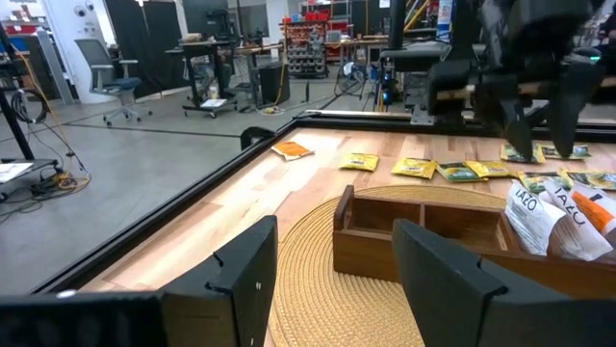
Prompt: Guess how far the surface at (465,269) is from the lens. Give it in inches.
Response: 2.8 inches, roughly.

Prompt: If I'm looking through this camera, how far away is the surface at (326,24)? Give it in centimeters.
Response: It's about 446.5 centimeters away.

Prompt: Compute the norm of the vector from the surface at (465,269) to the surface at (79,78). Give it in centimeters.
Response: Somewhere around 550.7 centimeters.

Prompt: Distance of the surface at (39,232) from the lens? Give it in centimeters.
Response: 183.9 centimeters or so.

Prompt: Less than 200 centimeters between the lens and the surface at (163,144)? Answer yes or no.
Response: No.

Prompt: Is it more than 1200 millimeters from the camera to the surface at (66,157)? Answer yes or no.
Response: Yes.

